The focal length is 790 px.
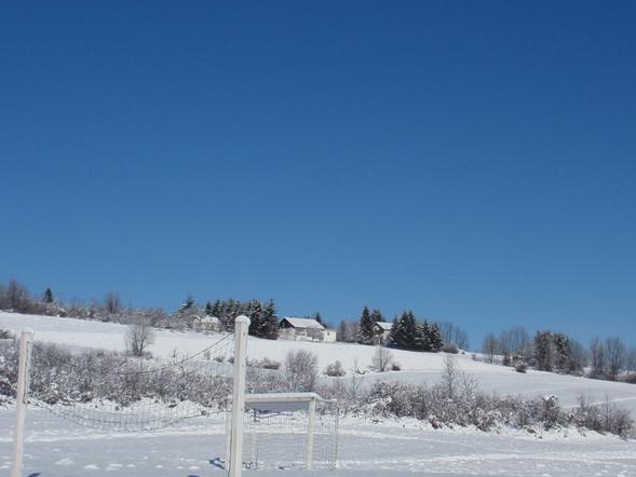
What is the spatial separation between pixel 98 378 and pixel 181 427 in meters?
10.7

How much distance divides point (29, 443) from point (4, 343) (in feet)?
68.4

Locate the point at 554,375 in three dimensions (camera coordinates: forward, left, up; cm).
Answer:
(7430, -2296, -1327)

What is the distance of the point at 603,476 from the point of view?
1885cm

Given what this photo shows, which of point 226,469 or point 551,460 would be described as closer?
point 226,469

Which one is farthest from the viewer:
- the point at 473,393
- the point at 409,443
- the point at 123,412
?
the point at 473,393

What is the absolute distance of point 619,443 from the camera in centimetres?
3554

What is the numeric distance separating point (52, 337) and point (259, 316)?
82.9ft

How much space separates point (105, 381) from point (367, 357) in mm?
36623

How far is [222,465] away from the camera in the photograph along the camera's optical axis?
17463 mm

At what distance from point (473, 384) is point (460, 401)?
13091 mm

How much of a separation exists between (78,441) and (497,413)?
2290 cm

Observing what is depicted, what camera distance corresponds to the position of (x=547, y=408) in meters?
40.3

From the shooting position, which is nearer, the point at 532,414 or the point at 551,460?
the point at 551,460

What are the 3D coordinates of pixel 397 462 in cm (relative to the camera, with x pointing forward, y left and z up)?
(2108, -217, -612)

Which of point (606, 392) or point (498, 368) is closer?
point (606, 392)

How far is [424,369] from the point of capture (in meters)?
67.7

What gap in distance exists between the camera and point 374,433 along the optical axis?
30.0 m

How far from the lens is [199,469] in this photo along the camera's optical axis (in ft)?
53.5

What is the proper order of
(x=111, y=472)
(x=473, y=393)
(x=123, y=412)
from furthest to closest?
(x=473, y=393) → (x=123, y=412) → (x=111, y=472)

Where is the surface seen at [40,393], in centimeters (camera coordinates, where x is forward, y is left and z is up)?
(3443, 1170, -663)

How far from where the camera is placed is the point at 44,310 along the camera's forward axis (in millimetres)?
80810

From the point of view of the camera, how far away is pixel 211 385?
130 feet
